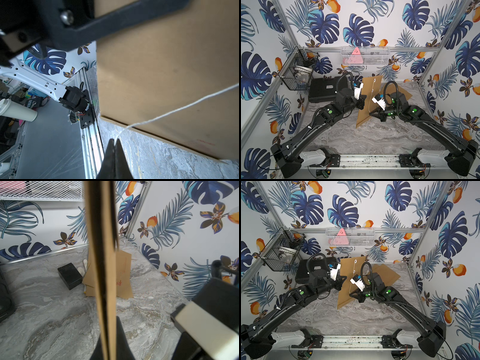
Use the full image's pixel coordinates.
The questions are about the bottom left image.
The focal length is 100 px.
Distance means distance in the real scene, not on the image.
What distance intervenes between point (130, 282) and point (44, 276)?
0.430 meters

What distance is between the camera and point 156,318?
507mm

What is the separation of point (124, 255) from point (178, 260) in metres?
0.346

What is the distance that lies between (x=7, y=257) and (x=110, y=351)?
63.4 cm

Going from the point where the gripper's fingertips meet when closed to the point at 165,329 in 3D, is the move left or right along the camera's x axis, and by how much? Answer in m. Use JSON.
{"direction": "right", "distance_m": 0.214}

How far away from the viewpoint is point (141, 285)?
0.601 meters

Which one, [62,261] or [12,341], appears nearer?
[12,341]

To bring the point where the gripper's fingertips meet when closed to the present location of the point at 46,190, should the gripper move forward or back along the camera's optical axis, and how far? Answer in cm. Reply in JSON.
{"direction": "forward", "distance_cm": 14.6}

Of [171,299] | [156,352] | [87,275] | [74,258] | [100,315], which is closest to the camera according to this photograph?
[100,315]

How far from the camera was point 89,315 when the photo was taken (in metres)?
0.414

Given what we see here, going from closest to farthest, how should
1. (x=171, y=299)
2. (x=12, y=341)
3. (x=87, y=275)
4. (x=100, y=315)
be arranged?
(x=100, y=315) < (x=12, y=341) < (x=87, y=275) < (x=171, y=299)

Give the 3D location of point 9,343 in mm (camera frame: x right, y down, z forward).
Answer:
(-335, 208, 292)

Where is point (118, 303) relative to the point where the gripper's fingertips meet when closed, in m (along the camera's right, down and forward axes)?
(0.000, 0.100, 0.389)

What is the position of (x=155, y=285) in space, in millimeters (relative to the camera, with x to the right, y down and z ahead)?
(214, 85, 633)

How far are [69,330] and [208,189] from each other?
0.814 m

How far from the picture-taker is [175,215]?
59.8 centimetres

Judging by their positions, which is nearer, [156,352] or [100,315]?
[100,315]

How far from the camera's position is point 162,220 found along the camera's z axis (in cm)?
65.8

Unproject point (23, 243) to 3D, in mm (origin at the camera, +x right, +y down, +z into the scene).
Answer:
(-444, -117, 428)

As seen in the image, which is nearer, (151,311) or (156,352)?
(156,352)

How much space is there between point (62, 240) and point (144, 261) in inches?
21.71

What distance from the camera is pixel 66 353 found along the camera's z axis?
327mm

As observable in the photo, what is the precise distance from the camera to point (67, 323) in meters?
0.373

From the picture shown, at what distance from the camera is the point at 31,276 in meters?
0.421

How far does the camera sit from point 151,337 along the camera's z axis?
448 mm

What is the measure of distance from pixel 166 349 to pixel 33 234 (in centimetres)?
74.1

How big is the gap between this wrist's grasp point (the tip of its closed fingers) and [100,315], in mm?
34
